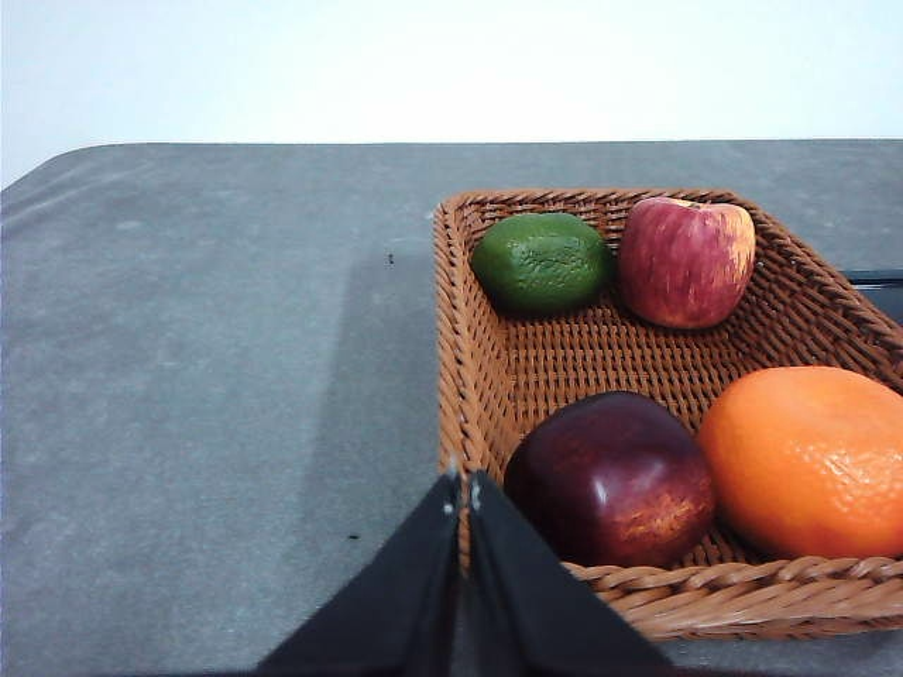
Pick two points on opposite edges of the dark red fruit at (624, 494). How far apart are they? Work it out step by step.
Physical span ≈ 5.9 cm
Edges: (556, 414), (679, 559)
Span in pixels = √((679 - 556)² + (559 - 414)²) = 190 px
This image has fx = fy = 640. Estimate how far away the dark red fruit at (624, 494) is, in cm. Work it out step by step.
Depth = focal length · physical span / span in pixels = 640 · 5.9 / 190 = 19.9 cm
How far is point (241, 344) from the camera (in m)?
0.375
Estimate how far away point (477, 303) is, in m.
0.334
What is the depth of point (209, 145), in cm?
70.3
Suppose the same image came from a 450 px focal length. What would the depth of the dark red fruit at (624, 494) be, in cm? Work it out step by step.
Depth = focal length · physical span / span in pixels = 450 · 5.9 / 190 = 14.0 cm
